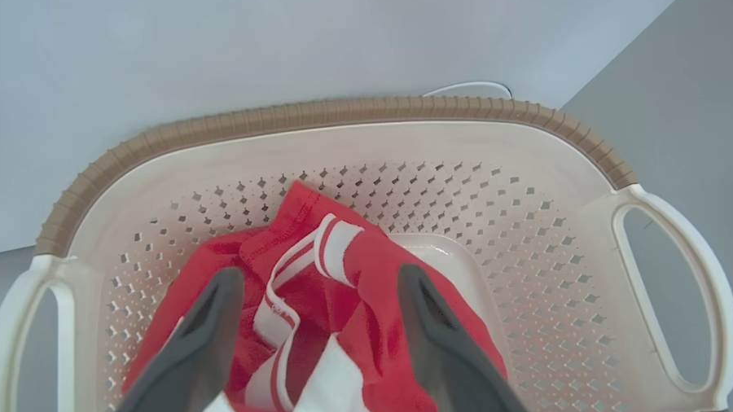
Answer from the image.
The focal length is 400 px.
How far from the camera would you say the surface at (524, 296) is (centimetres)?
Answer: 28.4 centimetres.
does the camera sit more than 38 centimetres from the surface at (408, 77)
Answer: No.
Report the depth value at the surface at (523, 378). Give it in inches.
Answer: 10.9 inches.
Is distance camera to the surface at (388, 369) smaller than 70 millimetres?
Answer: No.
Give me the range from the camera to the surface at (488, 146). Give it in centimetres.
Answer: 24.6 centimetres.
